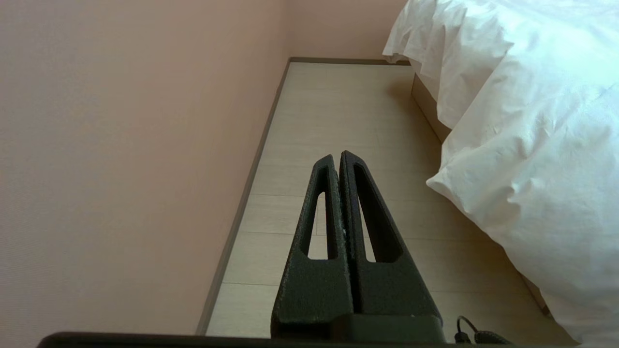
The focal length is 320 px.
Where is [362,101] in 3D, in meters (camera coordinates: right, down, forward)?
(0.333, -0.498, 2.036)

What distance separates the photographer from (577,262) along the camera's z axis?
49.8 centimetres

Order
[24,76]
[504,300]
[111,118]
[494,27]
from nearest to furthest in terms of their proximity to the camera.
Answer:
[24,76], [111,118], [494,27], [504,300]

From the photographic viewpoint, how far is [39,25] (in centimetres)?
30.2

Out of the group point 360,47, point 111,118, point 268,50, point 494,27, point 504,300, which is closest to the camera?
point 111,118

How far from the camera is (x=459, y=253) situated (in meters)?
1.022

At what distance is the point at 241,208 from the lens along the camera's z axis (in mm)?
1083

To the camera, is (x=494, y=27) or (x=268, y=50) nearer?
(x=494, y=27)

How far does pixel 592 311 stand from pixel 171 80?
828 mm

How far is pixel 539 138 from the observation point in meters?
0.525

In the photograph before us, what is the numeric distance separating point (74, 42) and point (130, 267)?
1.011 feet

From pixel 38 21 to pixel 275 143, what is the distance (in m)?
1.245

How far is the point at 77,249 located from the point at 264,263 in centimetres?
61.5

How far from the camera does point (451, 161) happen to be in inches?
24.89

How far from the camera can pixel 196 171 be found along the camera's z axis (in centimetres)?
71.1

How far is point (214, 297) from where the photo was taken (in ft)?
2.707

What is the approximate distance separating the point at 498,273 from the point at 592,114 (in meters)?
0.633

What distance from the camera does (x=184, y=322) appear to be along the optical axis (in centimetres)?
67.1

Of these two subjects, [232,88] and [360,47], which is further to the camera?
[360,47]

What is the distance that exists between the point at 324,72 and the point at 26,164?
240.0 cm

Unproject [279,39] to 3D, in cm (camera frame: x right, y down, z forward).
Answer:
(-19.3, -84.9, 191.6)

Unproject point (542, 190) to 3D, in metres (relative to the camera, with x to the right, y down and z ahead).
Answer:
(0.385, 0.019, 0.520)

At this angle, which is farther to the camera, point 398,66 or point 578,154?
point 398,66
